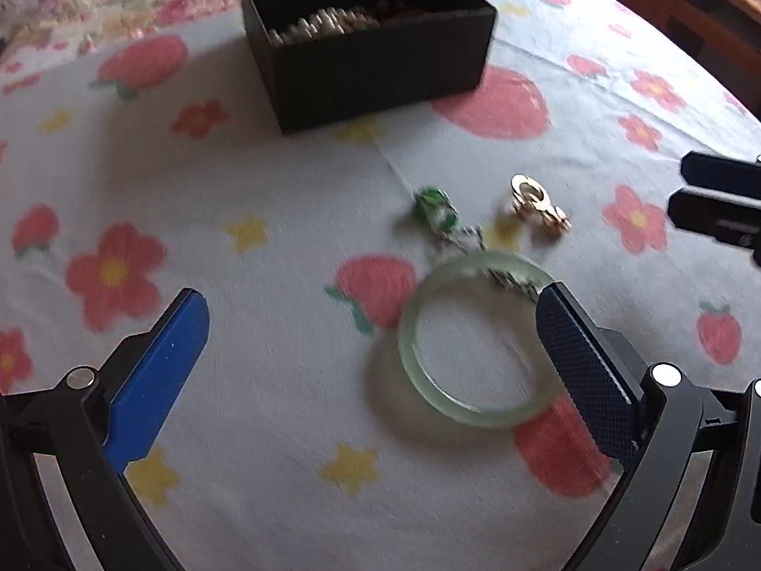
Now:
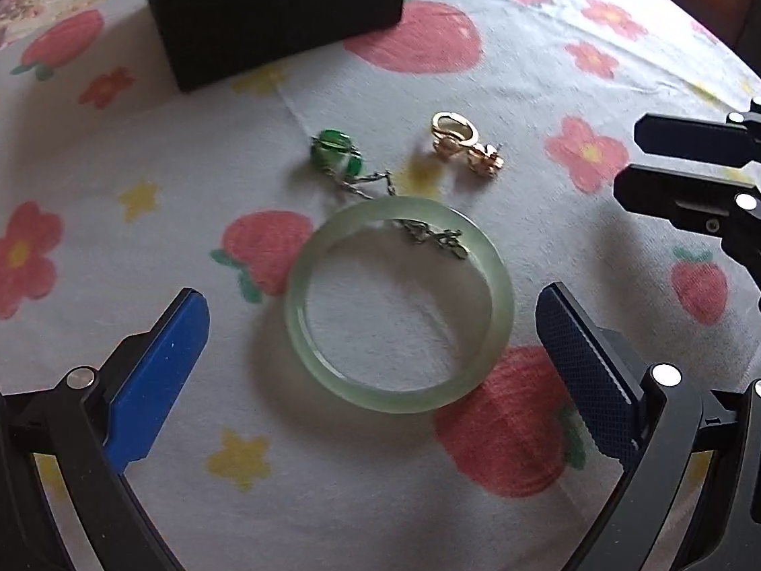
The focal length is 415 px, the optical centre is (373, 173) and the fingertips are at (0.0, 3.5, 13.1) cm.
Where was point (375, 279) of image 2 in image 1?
[470, 318]
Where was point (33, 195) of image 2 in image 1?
[127, 216]
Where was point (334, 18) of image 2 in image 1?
[426, 81]
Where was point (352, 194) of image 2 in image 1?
[450, 245]
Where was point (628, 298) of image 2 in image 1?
[661, 340]
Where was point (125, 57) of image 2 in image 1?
[214, 90]
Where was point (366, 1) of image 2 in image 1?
[454, 69]
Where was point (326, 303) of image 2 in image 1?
[432, 337]
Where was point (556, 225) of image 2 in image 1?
[608, 278]
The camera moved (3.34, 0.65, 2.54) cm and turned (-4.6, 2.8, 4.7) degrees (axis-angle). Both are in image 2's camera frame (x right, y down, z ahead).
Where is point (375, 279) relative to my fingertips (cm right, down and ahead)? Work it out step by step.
Match in image 1: (470, 318)
Lens distortion: too large to triangulate
Depth by eye ~ 13.3 cm
Right of the camera = (x - centre x) * depth / focal length = (375 - 373) * 13.3 / 415 = 0.1 cm
Down from the camera = (y - centre y) * depth / focal length = (279 - 173) * 13.3 / 415 = 3.4 cm
From the fingertips = (right, down, depth) - fingertips = (0.1, 3.4, 13.3) - (0.0, 3.5, 13.1) = (0.1, -0.1, 0.2) cm
Between the fingers? yes
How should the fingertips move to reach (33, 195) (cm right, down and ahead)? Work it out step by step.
Match in image 1: (127, 216)
Lens distortion: too large to triangulate
Depth by eye ~ 14.7 cm
Right of the camera ~ -16.1 cm
Down from the camera ~ 1.0 cm
From the fingertips = (right, down, depth) - fingertips = (-16.1, 1.0, 14.7) - (0.0, 3.5, 13.1) = (-16.1, -2.5, 1.6) cm
Between the fingers? no
